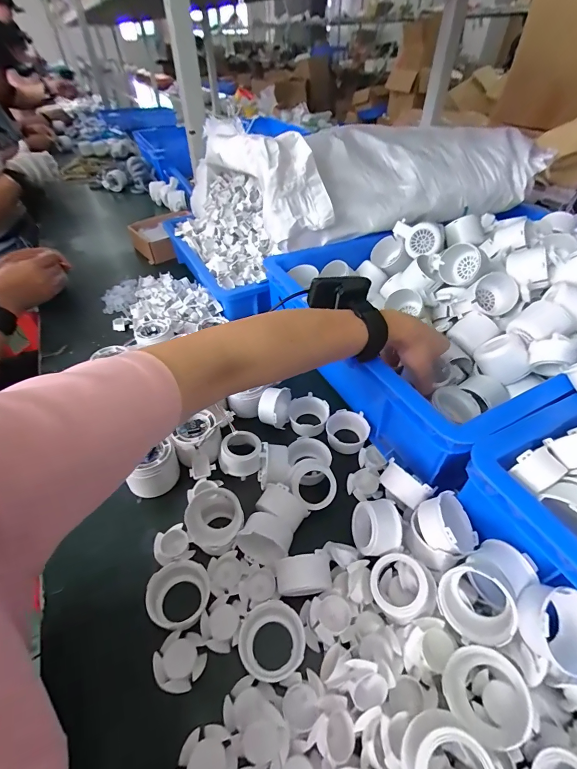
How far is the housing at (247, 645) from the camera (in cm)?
30.2
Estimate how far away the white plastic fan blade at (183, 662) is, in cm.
29.4
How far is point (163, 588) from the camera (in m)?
0.308
